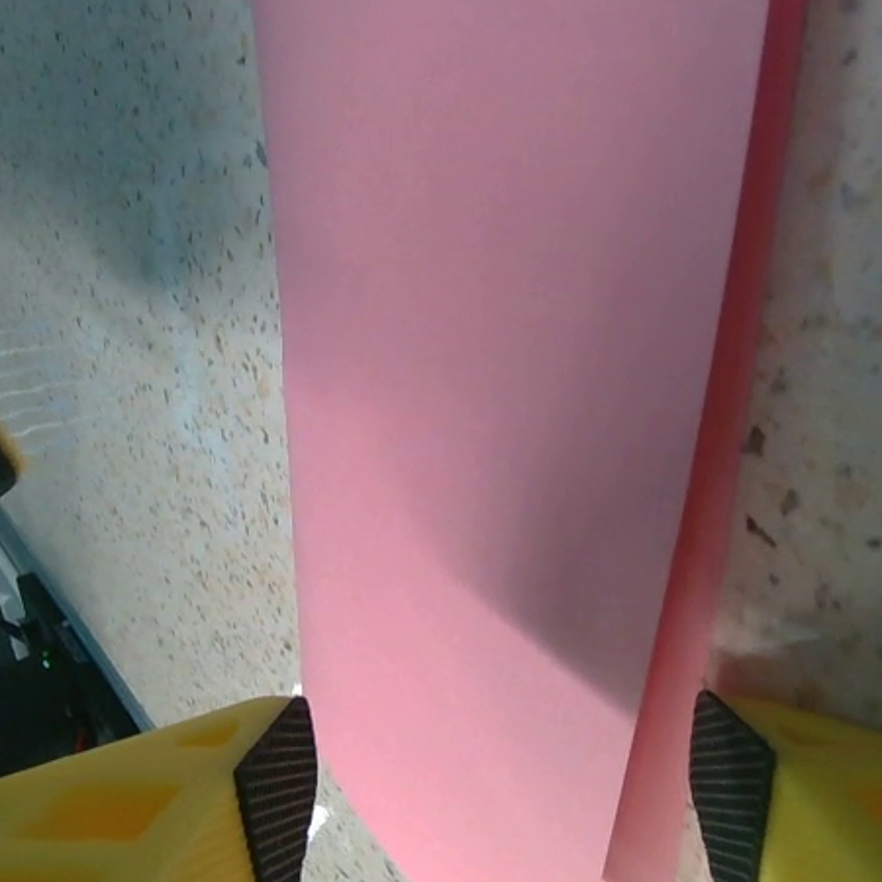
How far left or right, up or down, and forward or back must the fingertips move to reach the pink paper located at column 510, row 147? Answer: 0.1 cm right / 6.4 cm up / 3.2 cm forward
